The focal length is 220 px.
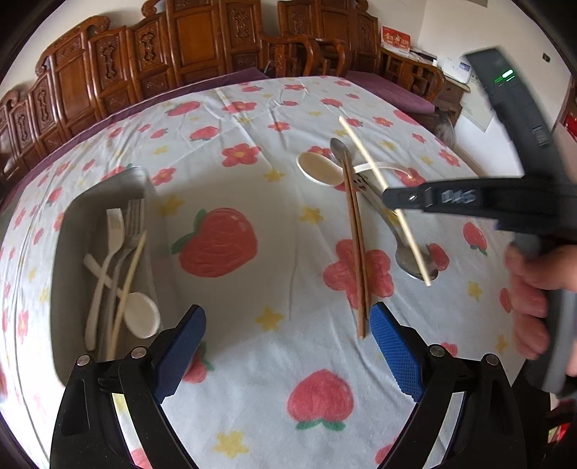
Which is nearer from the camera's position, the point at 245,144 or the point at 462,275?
the point at 462,275

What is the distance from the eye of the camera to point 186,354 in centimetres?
8.5

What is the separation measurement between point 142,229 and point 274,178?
162 millimetres

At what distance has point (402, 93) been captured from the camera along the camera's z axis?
2.649ft

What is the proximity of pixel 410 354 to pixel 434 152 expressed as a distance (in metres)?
0.412

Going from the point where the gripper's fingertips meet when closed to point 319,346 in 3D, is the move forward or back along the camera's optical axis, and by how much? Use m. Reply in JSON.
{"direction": "forward", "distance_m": 0.027}

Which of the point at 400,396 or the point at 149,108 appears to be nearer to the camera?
the point at 400,396

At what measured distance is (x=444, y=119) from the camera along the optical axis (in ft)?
3.718

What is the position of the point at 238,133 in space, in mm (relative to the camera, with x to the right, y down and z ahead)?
(-78, -174, 309)

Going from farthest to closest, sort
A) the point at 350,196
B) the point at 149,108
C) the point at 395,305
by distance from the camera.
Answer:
1. the point at 149,108
2. the point at 350,196
3. the point at 395,305

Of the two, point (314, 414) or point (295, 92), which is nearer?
point (314, 414)

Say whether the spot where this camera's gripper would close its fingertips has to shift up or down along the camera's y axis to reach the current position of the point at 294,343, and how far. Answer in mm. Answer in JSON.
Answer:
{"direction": "down", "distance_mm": 40}

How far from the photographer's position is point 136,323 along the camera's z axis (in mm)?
139

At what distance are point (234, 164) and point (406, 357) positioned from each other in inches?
10.69

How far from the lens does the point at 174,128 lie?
0.328 m

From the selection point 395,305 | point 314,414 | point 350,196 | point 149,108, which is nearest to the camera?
point 314,414

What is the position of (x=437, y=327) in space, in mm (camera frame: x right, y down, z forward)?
(140, 77, 164)

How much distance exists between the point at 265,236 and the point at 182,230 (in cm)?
8.7

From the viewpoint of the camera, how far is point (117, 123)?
1.229ft

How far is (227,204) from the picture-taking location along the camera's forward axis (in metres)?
0.229

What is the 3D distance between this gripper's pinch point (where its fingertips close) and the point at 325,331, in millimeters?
55

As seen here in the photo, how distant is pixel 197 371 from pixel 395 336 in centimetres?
14.2

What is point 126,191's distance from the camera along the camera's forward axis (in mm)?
197

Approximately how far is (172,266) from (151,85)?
113.8 cm

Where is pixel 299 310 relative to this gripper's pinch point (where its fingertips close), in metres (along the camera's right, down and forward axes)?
(0.010, 0.017, 0.042)

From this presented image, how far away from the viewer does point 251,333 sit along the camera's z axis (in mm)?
161

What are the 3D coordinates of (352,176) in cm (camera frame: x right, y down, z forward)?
(7.5, -8.1, 24.3)
